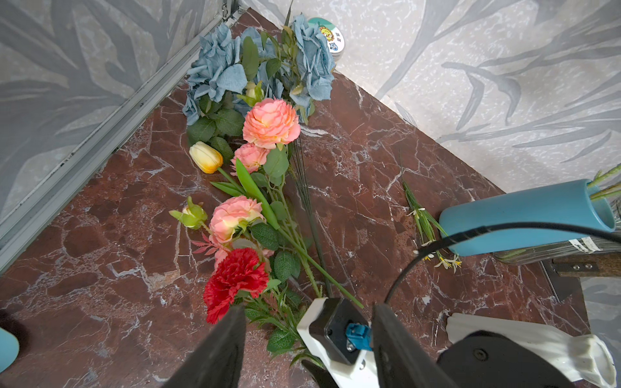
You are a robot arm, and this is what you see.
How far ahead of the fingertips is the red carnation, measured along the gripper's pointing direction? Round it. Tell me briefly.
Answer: 10 cm from the fingertips.
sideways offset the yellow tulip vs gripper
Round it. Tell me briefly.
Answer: Maybe 14 cm to the left.
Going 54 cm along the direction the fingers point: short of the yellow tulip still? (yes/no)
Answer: no
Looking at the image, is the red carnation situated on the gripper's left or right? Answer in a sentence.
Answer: For the red carnation, it's left.
